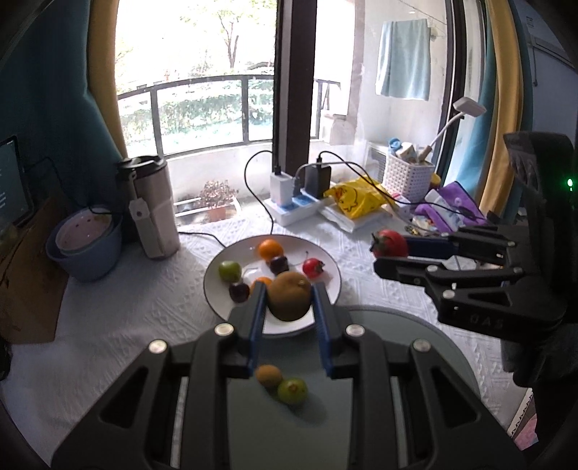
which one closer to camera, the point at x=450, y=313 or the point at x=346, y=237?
the point at x=450, y=313
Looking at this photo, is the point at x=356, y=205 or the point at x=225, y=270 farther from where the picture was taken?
the point at x=356, y=205
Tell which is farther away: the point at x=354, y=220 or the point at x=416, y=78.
the point at x=416, y=78
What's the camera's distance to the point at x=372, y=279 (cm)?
about 31.4 centimeters
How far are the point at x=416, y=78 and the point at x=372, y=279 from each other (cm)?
about 158.1 centimeters
